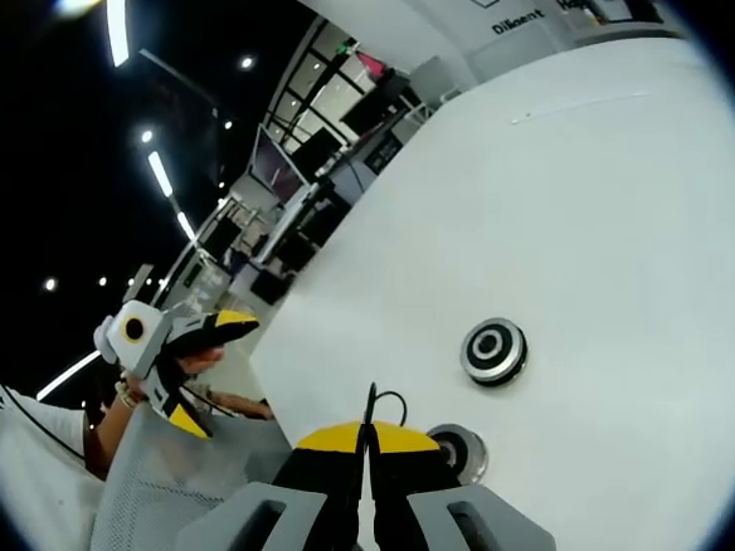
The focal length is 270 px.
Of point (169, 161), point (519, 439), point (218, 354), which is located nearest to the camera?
point (519, 439)

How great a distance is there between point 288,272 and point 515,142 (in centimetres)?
377.8

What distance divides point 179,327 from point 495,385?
30.3 cm

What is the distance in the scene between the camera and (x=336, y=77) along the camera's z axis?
9.517 ft

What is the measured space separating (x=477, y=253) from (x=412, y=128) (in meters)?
2.332

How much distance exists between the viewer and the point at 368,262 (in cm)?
39.7

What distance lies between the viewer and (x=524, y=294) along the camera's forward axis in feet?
0.550

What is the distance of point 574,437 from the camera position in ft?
0.275

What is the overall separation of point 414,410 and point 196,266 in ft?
17.945

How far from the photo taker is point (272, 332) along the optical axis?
0.523 meters

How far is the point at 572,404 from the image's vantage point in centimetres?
9.7

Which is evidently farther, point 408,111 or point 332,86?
point 332,86

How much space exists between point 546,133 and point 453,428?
0.373 metres

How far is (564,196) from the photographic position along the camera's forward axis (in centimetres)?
18.8

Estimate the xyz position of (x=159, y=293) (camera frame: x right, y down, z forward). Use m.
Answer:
(-4.136, 0.291, 4.100)

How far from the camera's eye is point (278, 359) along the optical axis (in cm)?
41.1

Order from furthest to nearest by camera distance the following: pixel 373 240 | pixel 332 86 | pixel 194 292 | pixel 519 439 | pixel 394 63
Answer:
pixel 194 292 > pixel 332 86 > pixel 394 63 > pixel 373 240 > pixel 519 439

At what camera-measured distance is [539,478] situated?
0.082 metres

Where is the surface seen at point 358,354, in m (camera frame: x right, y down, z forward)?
(-0.010, 0.081, 0.266)

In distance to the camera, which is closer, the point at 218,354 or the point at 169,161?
the point at 218,354

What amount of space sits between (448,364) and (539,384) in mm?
72

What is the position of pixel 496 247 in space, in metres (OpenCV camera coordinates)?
(0.117, -0.027, 0.221)
